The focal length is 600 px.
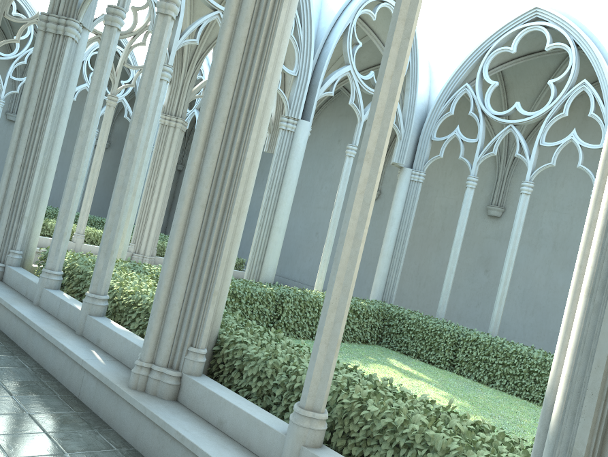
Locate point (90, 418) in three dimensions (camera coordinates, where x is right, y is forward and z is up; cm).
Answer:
(-178, 502, -158)

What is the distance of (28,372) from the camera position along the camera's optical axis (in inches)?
229

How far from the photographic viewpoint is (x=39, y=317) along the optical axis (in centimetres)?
662

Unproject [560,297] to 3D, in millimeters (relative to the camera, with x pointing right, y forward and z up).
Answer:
(6572, 15477, -1757)

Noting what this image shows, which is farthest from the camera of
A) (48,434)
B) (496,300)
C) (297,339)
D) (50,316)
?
(496,300)

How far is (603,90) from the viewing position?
1145 cm

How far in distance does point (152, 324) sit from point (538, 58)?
44.3 feet

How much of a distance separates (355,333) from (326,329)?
8.56m

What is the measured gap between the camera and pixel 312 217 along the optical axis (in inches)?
886

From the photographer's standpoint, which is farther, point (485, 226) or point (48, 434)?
point (485, 226)

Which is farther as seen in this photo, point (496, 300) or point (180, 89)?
point (180, 89)

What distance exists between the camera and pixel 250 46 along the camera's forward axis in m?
4.99

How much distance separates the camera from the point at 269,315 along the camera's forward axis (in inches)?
416

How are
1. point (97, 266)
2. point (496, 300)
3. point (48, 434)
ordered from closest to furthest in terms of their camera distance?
1. point (48, 434)
2. point (97, 266)
3. point (496, 300)

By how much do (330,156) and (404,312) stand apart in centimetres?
1084

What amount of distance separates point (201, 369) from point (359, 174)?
84.8 inches

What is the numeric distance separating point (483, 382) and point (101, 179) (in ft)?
68.6

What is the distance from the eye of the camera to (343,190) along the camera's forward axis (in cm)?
1279

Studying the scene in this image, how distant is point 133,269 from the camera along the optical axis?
8.60 meters

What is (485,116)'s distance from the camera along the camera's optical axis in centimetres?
1730

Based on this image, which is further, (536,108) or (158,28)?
(536,108)

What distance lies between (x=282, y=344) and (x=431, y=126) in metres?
9.84

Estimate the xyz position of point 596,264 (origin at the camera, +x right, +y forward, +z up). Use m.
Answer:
(1.31, 2.70, -0.16)
